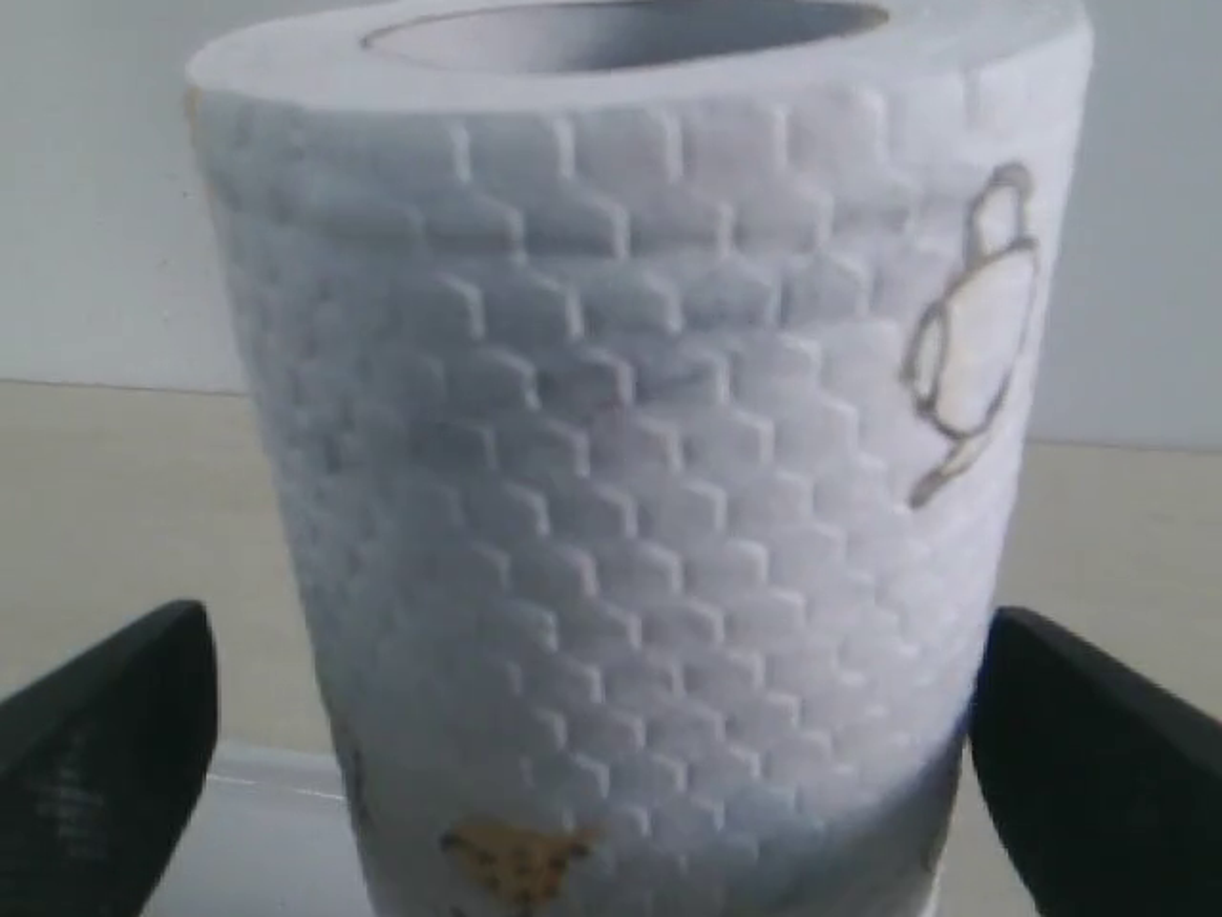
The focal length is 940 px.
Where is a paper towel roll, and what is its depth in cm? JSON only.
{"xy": [638, 306], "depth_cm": 6.3}
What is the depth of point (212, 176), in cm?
7.5
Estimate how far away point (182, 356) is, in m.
0.56
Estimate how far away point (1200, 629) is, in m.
0.35
